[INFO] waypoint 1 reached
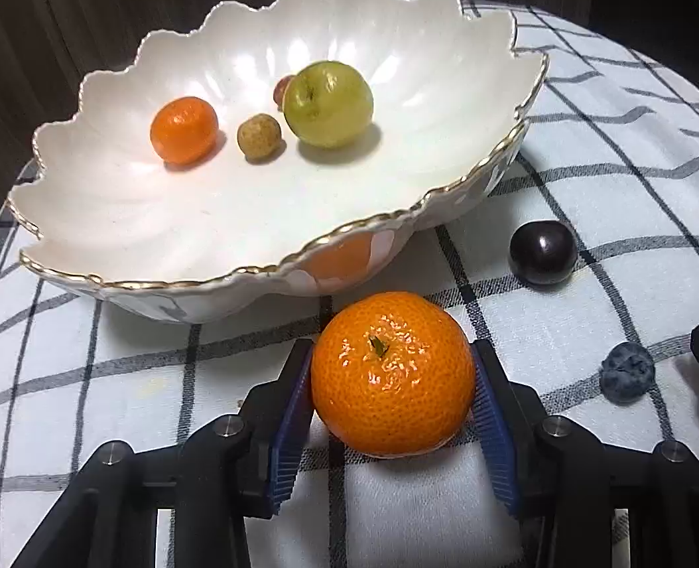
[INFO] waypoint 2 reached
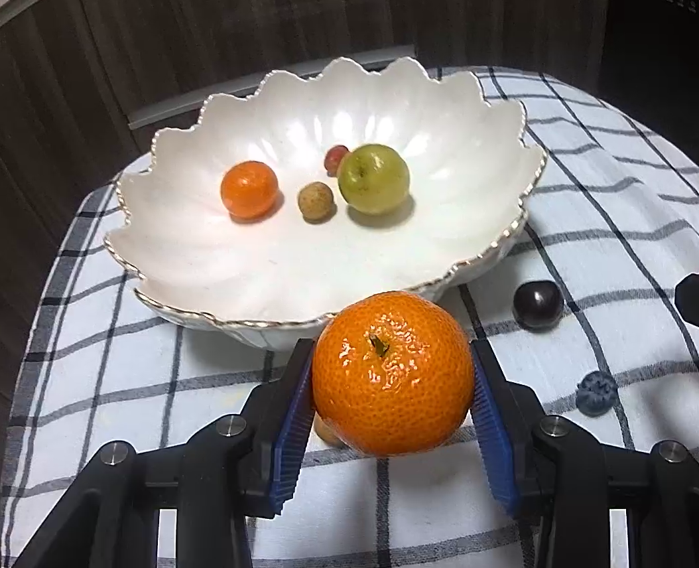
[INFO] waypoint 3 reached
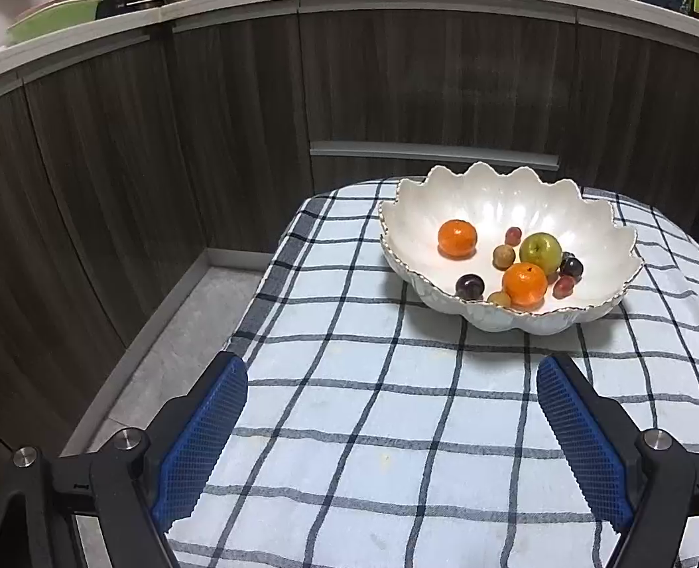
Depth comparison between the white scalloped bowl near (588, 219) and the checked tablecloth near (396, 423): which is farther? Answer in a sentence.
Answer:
The more distant is the white scalloped bowl.
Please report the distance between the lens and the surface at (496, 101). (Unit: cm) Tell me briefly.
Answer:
About 76.0 centimeters from the camera.
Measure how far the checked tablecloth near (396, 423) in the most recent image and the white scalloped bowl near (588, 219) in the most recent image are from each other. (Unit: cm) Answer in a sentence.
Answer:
I'd say 33.9 centimeters.
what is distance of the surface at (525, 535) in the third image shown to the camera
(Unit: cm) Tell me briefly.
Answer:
Roughly 21.4 centimeters from the viewpoint.
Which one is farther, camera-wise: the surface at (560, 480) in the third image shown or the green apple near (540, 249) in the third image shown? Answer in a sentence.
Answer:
That would be the green apple near (540, 249) in the third image shown.
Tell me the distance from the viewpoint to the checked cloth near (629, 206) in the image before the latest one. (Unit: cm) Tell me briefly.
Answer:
Looks like 24.4 centimeters.
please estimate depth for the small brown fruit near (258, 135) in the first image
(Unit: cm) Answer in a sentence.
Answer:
That's 21.2 centimeters.
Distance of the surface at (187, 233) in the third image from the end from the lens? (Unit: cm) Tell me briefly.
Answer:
About 20.0 centimeters from the camera.
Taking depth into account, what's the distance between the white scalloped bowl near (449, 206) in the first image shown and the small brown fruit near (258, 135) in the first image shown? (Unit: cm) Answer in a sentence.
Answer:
That's roughly 13.2 centimeters.
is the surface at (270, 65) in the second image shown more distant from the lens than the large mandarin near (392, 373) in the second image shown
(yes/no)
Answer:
Yes.
